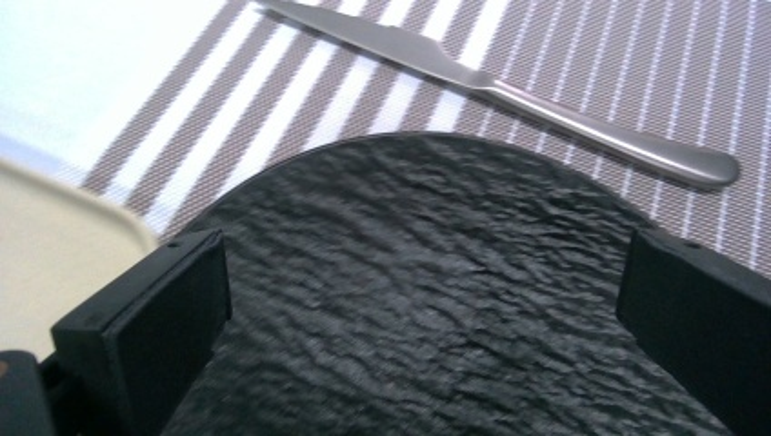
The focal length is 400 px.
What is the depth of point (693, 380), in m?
0.072
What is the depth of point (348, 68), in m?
0.186
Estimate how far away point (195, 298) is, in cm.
7.7
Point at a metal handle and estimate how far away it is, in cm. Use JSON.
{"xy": [702, 168], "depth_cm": 16.1}
